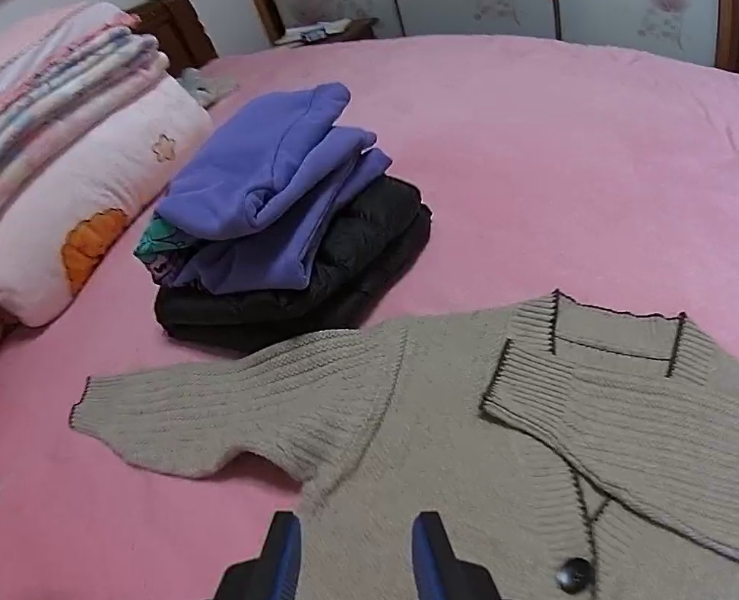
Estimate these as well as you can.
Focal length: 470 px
From the lens, the chest near (455,514) is about 0.337 m away.
The picture puts the cardigan near (505,487) at a depth of 0.344 m.
Measured point to point, the cardigan near (505,487) and the chest near (455,514) are 0.047 m apart.
The surface at (473,67) appears at a camera distance of 1.037 m.
Out of the surface at (352,277) and the surface at (730,406), the one further from the camera is the surface at (352,277).
